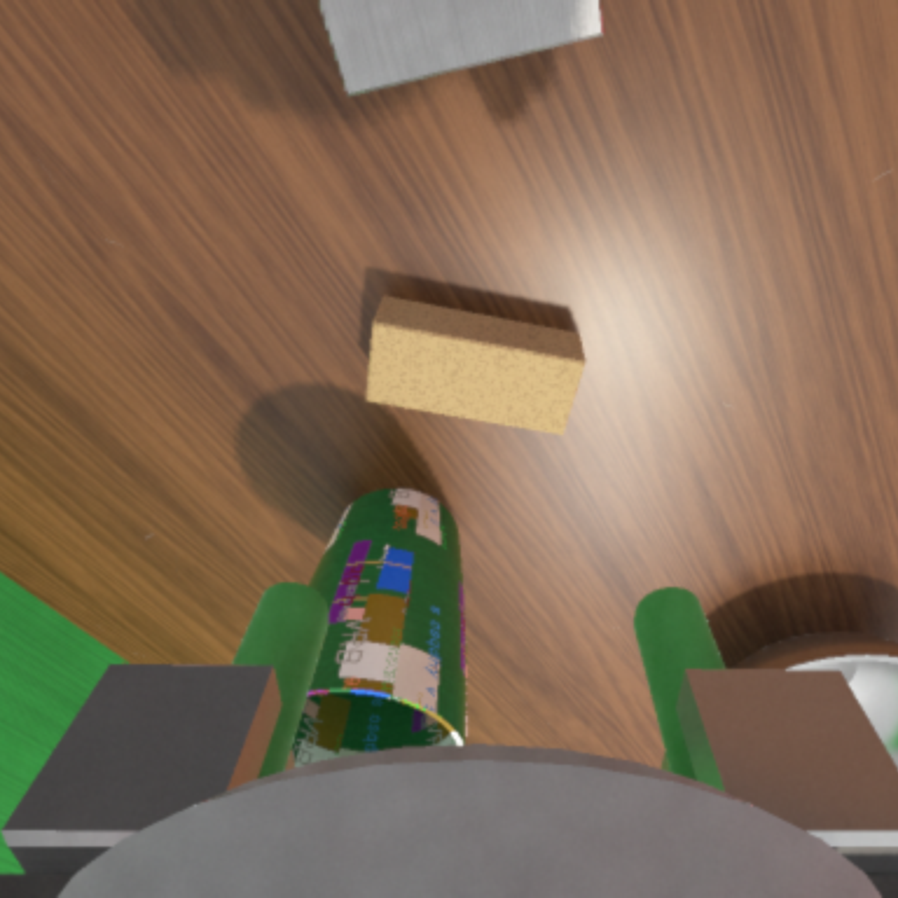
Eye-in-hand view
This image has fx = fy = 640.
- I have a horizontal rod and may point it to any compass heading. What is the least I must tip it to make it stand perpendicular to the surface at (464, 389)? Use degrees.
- About 90 deg
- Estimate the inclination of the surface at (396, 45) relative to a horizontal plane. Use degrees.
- About 0 deg
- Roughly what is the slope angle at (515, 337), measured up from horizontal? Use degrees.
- About 89 deg
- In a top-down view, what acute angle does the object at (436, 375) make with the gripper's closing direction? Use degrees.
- About 10 deg
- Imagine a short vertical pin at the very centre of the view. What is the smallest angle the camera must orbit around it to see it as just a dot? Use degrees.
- About 35 deg
